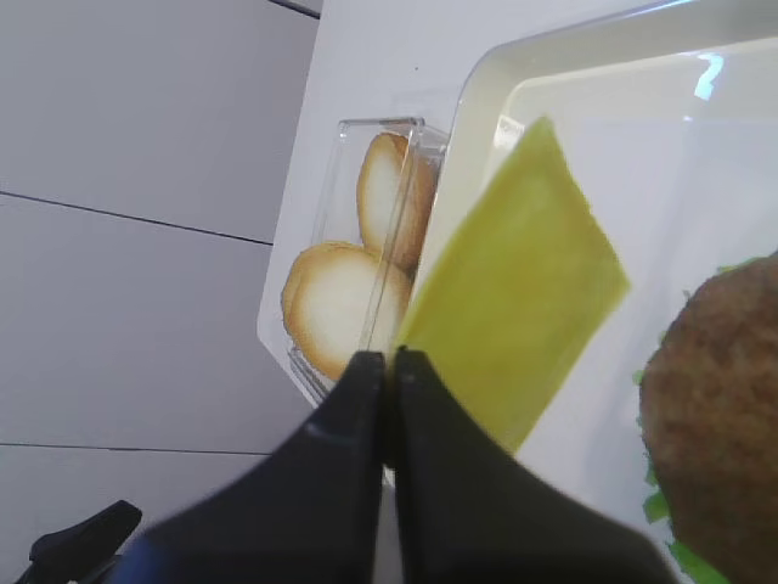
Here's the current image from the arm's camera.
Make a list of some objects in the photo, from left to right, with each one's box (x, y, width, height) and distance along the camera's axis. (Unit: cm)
clear plastic container: [288, 118, 161, 285]; 46.8 cm
white tray: [417, 0, 361, 541]; 24.5 cm
brown burger patty: [641, 253, 137, 331]; 16.1 cm

